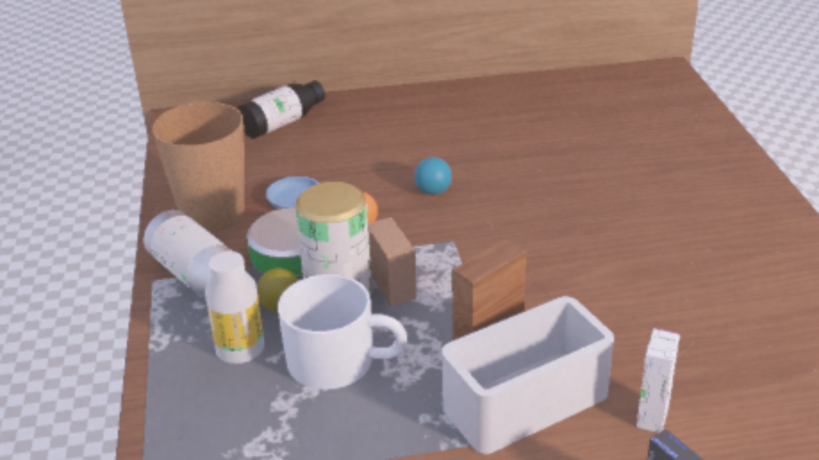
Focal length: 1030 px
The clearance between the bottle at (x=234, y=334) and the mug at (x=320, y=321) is 2.5 centimeters.
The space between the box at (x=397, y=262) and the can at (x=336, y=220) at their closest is 0.9 centimeters.
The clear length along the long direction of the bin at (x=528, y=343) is 12.4 centimeters.
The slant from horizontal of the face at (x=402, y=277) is 90 degrees.
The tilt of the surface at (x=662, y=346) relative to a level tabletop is 1 degree.
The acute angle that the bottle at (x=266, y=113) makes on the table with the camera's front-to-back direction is 48 degrees.
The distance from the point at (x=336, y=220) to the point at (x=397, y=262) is 8.7 centimeters.
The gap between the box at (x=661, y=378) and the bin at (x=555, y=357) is 3.2 centimeters.
